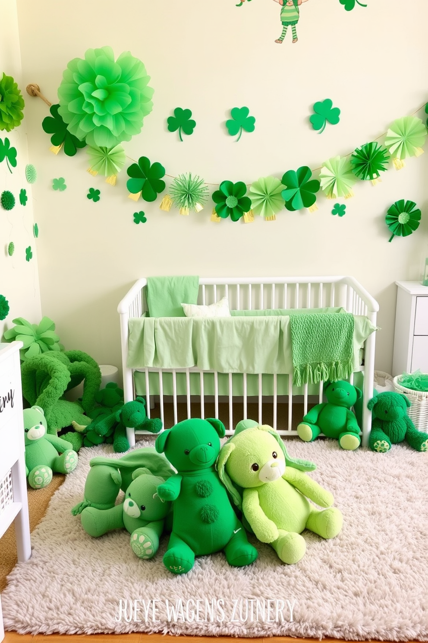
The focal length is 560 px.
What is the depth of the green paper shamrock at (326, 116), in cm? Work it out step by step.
Edge pixels: (311, 125), (339, 108)
Real size ≈ 16.4 cm
Size in the image = √((339 - 311)² + (125 - 108)²) = 33 px
Depth = focal length · real size / size in the image = 560 · 16.4 / 33 = 278.3 cm
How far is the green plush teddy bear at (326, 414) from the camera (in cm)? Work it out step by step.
Edge pixels: (343, 380), (343, 449)
Real size ≈ 31.2 cm
Size in the image = 449 - 380 = 69 px
Depth = focal length · real size / size in the image = 560 · 31.2 / 69 = 253.2 cm
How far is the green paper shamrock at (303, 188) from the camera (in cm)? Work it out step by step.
Edge pixels: (300, 167), (300, 209)
Real size ≈ 21.9 cm
Size in the image = 209 - 167 = 42 px
Depth = focal length · real size / size in the image = 560 · 21.9 / 42 = 292.0 cm
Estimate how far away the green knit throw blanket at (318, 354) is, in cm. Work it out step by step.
Edge pixels: (316, 313), (316, 383)
Real size ≈ 30.7 cm
Size in the image = 383 - 313 = 70 px
Depth = focal length · real size / size in the image = 560 · 30.7 / 70 = 245.6 cm
